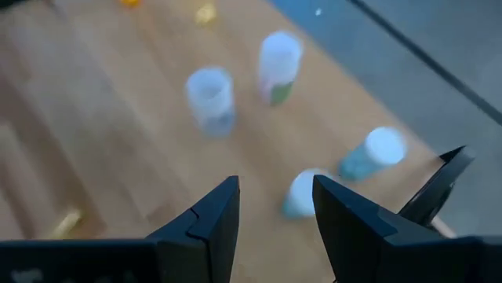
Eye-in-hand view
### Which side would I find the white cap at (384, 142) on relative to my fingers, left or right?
Right

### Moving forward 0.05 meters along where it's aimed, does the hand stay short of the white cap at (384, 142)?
Yes

